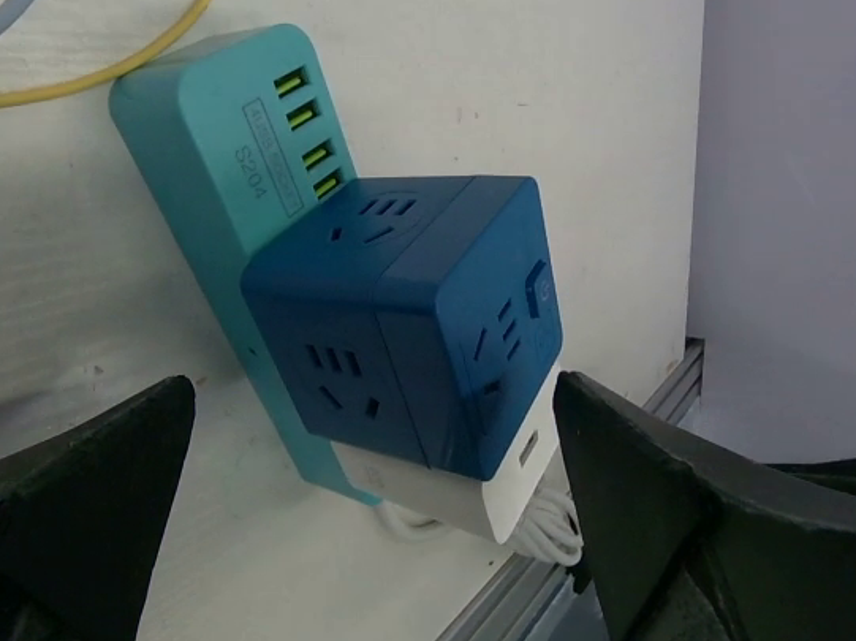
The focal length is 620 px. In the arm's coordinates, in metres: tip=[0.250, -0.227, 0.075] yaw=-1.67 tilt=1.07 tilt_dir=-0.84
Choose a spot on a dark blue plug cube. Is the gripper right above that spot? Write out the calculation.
Dark blue plug cube: at (404, 301)
Going straight down, the gripper lands at: (374, 383)
Offset right in the picture ≈ -0.008 m (as if seen from straight overhead; perspective puts the point's pixel right of the landing spot)
Offset up in the picture ≈ 0.022 m
Picture right, in the arm's axes = (cos(yaw), sin(yaw)) = (cos(-1.67), sin(-1.67)) = (-0.099, -0.995)
Picture up, in the arm's axes = (-sin(yaw), cos(yaw)) = (0.995, -0.099)
Move = offset right × picture right + offset up × picture up = -0.008 × (-0.099, -0.995) + 0.022 × (0.995, -0.099) = (0.023, 0.006) m
Goal = tip + move = (0.250, -0.227) + (0.023, 0.006) = (0.273, -0.221) m
Distance to move = √(0.023² + 0.006²) = 0.024 m
Lined up (within 0.02 m)? 0.024 ≥ 0.02, so no
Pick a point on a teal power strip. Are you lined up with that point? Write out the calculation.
Teal power strip: at (228, 122)
Going straight down, the gripper lands at: (374, 383)
Offset right in the picture ≈ -0.010 m
Offset up in the picture ≈ 0.062 m
Picture right, in the arm's axes = (cos(yaw), sin(yaw)) = (cos(-1.67), sin(-1.67)) = (-0.099, -0.995)
Picture up, in the arm's axes = (-sin(yaw), cos(yaw)) = (0.995, -0.099)
Move = offset right × picture right + offset up × picture up = -0.010 × (-0.099, -0.995) + 0.062 × (0.995, -0.099) = (0.063, 0.004) m
Goal = tip + move = (0.250, -0.227) + (0.063, 0.004) = (0.313, -0.223) m
Distance to move = √(0.063² + 0.004²) = 0.063 m
Lined up (within 0.02 m)? 0.063 ≥ 0.02, so no
